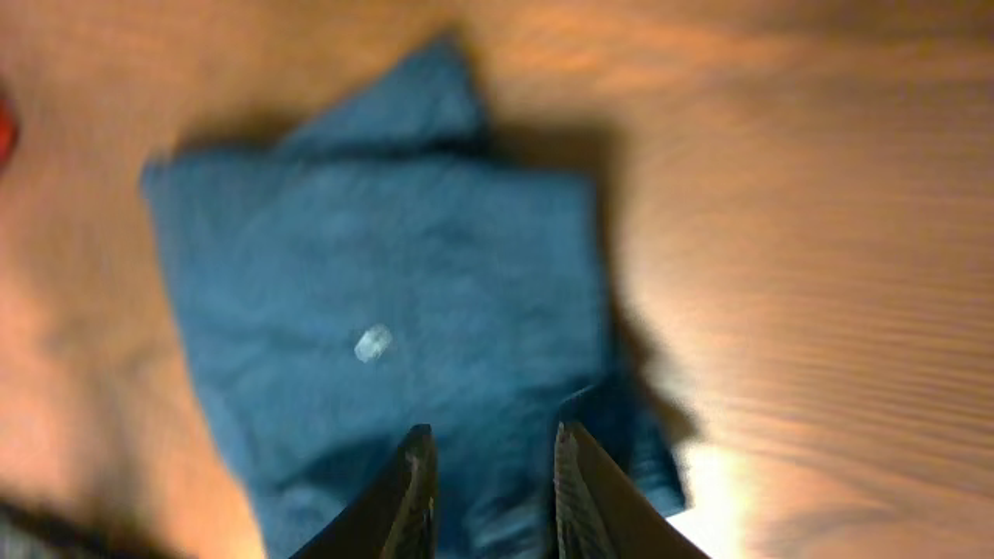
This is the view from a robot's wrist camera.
How far must the end effector move forward until its tips are level with the cloth at x=375, y=264? Tell me briefly.
The cloth at x=375, y=264: 165 millimeters.
What direction, left or right, puts the gripper in line with the cloth at x=375, y=264? Tell me briefly.
For the cloth at x=375, y=264, it's left.
Hey, is the small button at x=375, y=342 within 260 millimeters of your fingertips right now?
yep
